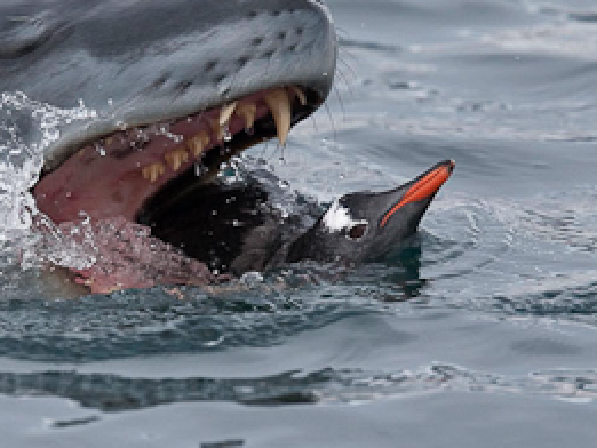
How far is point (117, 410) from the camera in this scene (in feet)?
30.5

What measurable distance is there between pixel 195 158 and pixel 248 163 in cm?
195

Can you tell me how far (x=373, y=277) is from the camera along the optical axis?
1123 centimetres

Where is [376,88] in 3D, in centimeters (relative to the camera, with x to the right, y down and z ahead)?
(33, -59, 1709)

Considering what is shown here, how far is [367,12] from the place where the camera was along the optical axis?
19528 mm

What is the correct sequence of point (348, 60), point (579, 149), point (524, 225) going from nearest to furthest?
point (524, 225) < point (579, 149) < point (348, 60)

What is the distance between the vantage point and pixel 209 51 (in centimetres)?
992

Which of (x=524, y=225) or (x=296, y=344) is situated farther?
(x=524, y=225)

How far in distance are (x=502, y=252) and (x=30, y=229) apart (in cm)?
254

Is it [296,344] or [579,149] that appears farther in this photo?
[579,149]

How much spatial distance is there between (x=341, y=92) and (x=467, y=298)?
5941mm

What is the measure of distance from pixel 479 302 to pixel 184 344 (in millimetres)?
1262

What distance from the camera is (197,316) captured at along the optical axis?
10.3 metres

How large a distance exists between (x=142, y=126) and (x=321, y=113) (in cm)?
638

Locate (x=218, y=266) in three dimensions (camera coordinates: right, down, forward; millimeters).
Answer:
(-227, 120, 11259)

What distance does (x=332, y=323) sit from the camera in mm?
10482

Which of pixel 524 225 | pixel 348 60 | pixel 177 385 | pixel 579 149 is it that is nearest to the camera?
pixel 177 385

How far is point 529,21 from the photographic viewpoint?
19.1 metres

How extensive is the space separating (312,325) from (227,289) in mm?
396

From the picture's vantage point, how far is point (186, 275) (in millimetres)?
10811

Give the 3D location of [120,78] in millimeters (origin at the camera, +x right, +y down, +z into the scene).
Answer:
(-450, -366, 10003)

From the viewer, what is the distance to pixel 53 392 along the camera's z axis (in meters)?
9.48
